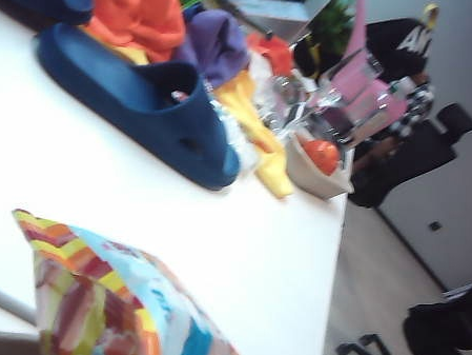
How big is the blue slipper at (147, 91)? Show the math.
Real size ≈ 26.1 cm
Endpoints: (55, 25), (237, 156)
Size in pixels = √((237 − 55)² + (156 − 25)²) = 224 px
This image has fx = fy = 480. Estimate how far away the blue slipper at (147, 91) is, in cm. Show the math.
Depth = focal length × real size ÷ size in pixels = 480 × 26.1 ÷ 224 = 55.9 cm
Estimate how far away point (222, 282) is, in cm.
47.4
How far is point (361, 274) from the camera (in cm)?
348.7
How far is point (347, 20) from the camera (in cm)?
123.3
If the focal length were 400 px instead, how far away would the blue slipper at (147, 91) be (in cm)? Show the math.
Depth = focal length × real size ÷ size in pixels = 400 × 26.1 ÷ 224 = 46.6 cm
